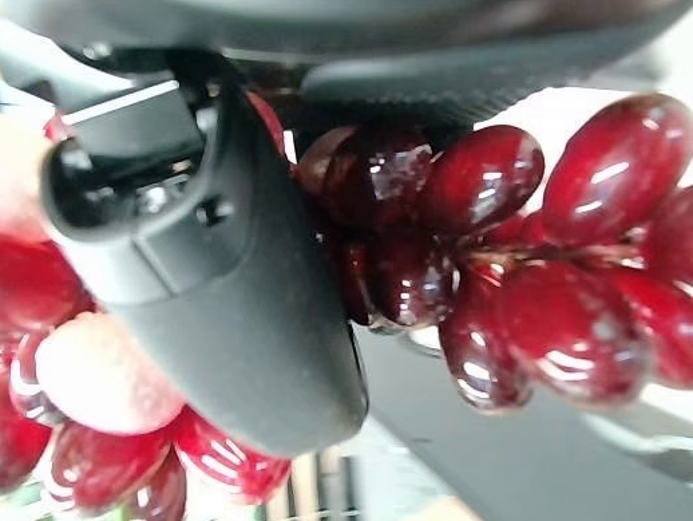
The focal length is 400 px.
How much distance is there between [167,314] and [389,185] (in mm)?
48

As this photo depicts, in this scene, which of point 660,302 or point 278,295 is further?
point 660,302

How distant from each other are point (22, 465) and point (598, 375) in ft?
0.405

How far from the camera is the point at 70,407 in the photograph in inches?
3.02

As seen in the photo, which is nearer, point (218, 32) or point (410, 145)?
point (218, 32)

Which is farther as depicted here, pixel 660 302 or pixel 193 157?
pixel 660 302

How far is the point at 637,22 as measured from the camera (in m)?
0.051

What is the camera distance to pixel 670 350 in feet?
0.265

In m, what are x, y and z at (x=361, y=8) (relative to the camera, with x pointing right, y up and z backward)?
(0.002, 0.028, -0.043)

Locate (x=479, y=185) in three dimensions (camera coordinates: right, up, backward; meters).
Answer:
(0.026, 0.015, -0.080)

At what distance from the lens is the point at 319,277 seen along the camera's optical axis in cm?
6.9

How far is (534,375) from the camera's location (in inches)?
3.19

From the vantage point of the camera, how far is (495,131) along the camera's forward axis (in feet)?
0.271

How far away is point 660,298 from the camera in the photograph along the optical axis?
83mm

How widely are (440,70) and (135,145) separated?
4.3 cm

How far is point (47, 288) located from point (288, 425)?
57 millimetres

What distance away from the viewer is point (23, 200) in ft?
0.256

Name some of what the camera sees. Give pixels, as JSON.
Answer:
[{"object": "red grapes", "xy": [531, 304]}]
